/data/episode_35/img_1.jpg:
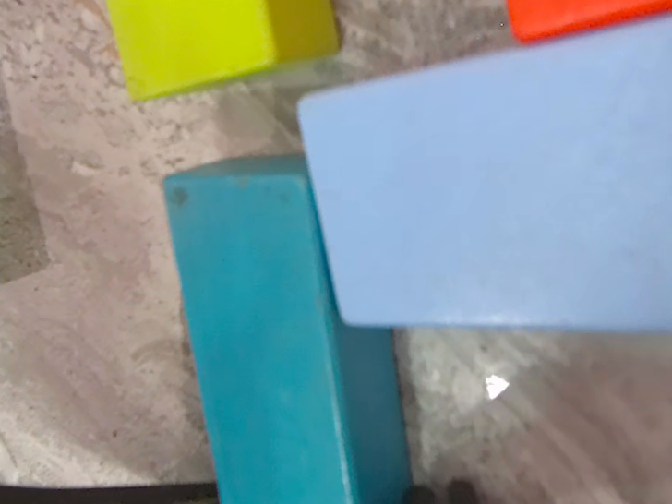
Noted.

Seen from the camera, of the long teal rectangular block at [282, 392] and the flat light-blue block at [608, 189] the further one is the long teal rectangular block.
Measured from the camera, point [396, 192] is 0.073m away.
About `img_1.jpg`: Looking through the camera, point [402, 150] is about 0.071m away.
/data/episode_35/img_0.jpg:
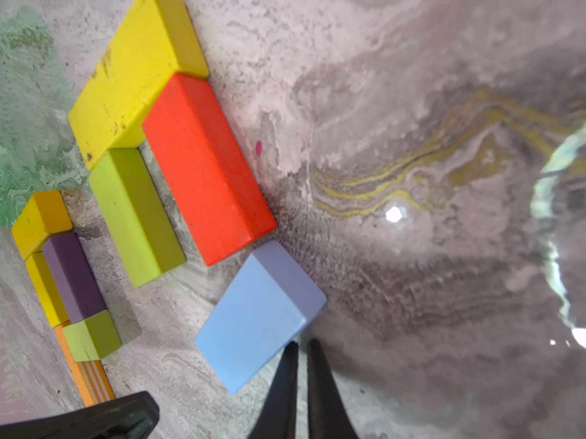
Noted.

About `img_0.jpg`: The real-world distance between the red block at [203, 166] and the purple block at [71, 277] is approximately 0.174m.
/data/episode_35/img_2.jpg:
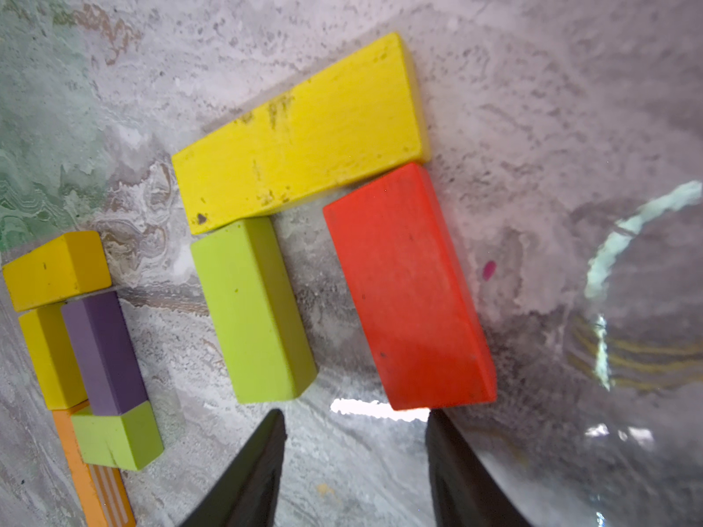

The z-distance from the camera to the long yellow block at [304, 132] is 0.084m.
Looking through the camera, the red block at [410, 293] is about 0.078m away.
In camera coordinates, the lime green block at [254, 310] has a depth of 0.103m.
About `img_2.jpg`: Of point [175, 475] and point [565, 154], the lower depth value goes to point [565, 154].
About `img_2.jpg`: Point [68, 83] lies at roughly 0.152m from the camera.
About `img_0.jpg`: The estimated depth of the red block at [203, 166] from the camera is 0.086m.
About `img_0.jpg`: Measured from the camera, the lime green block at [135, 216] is 0.117m away.
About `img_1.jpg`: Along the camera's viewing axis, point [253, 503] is 0.107m out.
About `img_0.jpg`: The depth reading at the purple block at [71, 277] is 0.186m.
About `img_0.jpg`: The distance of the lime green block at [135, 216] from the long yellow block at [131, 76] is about 0.056m.
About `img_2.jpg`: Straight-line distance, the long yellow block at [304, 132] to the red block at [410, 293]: 0.051m.
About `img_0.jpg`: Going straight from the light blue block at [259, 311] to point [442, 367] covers 0.059m.
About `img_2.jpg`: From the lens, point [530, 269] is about 0.079m away.
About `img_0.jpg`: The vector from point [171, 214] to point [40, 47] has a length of 0.144m.
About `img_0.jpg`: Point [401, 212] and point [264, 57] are 0.064m apart.
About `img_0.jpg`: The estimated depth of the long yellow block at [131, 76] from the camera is 0.096m.
